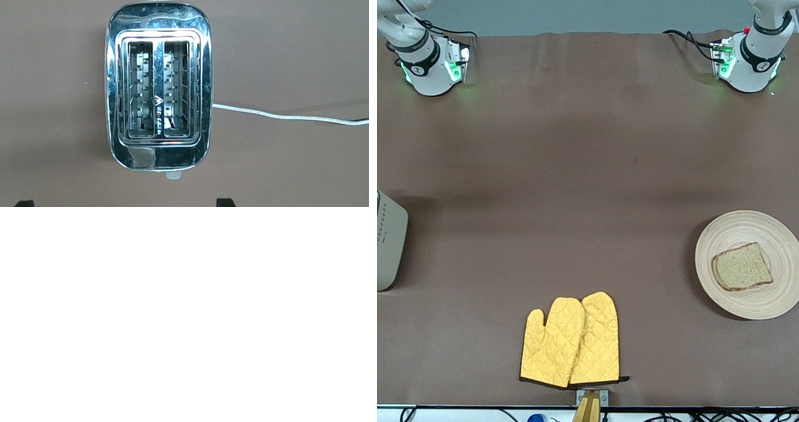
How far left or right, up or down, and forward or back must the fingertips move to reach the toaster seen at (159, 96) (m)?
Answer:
0.032 m to the right, 0.023 m up, 0.280 m forward.
